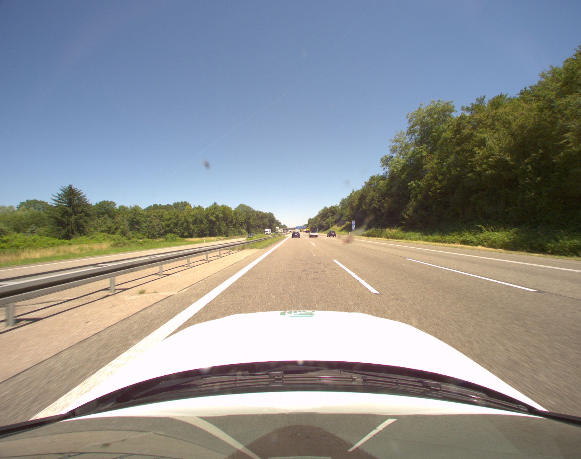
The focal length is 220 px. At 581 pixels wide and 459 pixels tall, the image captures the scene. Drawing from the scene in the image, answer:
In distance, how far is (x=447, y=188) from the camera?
2809cm

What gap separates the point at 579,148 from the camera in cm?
1280

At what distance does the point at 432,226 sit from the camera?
28.0 meters

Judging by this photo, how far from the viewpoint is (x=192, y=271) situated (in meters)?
8.62

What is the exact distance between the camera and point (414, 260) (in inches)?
401

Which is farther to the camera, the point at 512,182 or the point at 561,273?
the point at 512,182

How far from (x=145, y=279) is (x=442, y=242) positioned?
81.5 ft

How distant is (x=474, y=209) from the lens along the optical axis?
23.3 metres

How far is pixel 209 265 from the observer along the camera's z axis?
1024 cm

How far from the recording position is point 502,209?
19.1 metres

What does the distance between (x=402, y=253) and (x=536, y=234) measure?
30.8 feet

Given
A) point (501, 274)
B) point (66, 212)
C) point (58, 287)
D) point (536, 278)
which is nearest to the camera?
point (58, 287)

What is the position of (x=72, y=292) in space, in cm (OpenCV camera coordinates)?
(-605, 173, 591)

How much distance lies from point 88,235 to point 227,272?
7257 cm

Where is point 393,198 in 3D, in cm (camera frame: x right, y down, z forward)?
(1727, -506, 3811)

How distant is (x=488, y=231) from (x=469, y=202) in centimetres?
734

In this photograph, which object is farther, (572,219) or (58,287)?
(572,219)

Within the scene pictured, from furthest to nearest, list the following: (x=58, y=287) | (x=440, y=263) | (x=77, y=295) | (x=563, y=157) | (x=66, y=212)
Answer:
(x=66, y=212)
(x=563, y=157)
(x=440, y=263)
(x=77, y=295)
(x=58, y=287)

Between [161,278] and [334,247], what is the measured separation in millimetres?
14147

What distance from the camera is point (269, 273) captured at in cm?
786

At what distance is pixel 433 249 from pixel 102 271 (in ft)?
59.9

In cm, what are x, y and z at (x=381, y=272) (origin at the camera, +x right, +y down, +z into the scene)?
(307, 153, 768)

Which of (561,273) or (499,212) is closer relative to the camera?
(561,273)
